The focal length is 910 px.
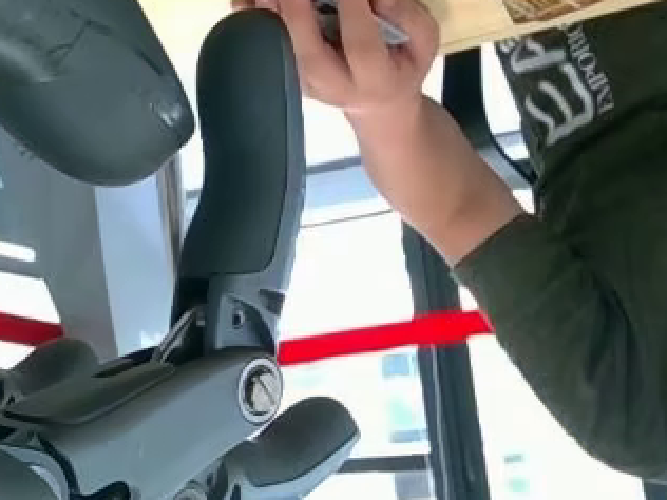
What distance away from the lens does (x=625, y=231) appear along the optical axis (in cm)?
82.9

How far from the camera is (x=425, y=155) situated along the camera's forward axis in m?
0.73

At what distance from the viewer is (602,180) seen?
845 mm

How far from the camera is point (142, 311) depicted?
53.19 inches

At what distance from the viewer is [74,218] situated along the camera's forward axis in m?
1.28

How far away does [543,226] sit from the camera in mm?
848

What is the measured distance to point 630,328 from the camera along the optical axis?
823 mm

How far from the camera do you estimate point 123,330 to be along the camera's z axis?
4.203ft
